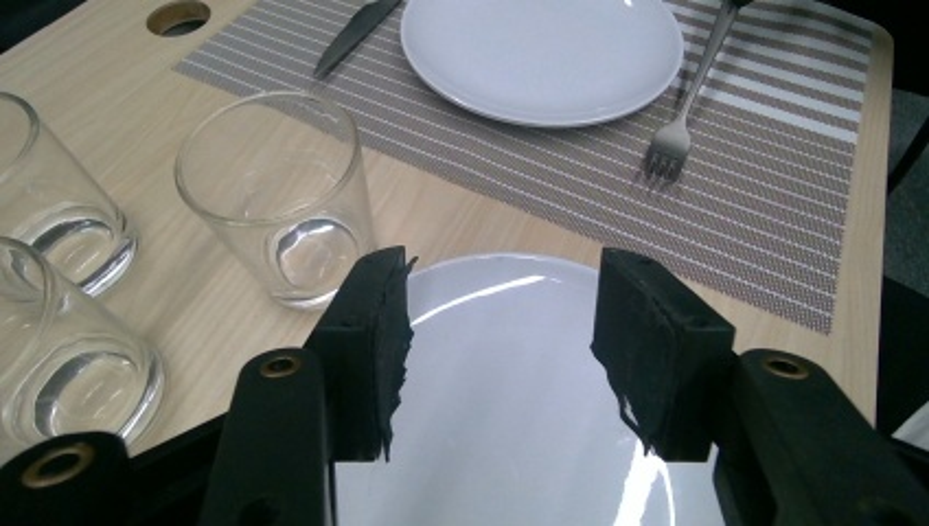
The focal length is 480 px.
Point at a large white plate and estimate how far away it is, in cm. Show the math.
Location: (544, 62)
Opposite edges: (410, 63), (680, 63)
Size in pixels = 680 − 410 = 270 px
Real size ≈ 18.4 cm
Distance = focal length × real size / size in pixels = 480 × 18.4 / 270 = 32.7 cm
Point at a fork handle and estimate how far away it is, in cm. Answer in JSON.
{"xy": [717, 40], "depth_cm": 33.3}
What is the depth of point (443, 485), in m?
0.202
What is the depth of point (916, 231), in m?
1.069
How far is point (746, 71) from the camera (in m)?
0.347
